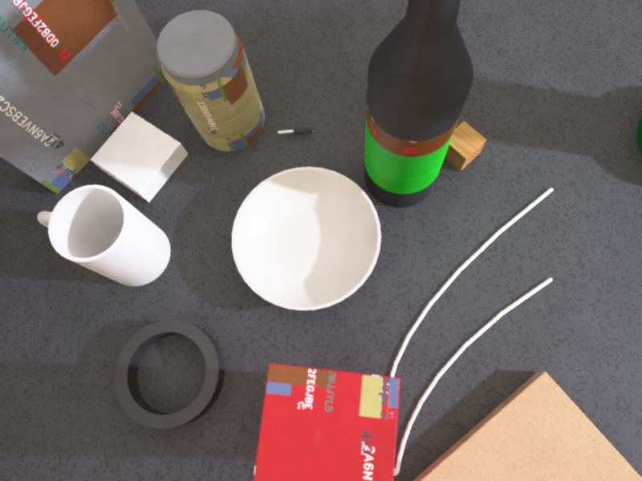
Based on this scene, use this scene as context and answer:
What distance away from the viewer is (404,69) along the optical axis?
0.339 m

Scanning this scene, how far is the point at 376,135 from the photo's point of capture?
0.419m

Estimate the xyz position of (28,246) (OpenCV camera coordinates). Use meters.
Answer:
(-0.317, 0.007, 0.556)

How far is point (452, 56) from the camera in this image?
33.2 centimetres

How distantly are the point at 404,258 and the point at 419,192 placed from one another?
0.227 ft

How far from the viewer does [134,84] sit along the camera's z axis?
565 mm

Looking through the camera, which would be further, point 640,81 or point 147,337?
point 640,81

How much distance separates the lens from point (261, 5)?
626 millimetres

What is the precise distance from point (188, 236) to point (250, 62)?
0.721 feet

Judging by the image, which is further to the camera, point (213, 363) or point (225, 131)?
point (225, 131)

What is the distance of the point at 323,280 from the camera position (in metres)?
0.518

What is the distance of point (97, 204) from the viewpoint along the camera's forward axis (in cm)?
48.5

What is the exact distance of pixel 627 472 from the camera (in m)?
0.437

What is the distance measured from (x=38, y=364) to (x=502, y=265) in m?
0.480

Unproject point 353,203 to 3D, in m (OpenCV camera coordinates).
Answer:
(0.033, -0.038, 0.525)

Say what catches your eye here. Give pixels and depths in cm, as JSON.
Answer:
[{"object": "bowl", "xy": [306, 238], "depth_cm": 53.4}, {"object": "block", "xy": [464, 146], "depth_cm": 52.2}, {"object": "box", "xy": [140, 156], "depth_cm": 54.7}]

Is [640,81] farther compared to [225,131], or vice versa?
[640,81]

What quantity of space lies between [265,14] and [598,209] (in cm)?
43.8
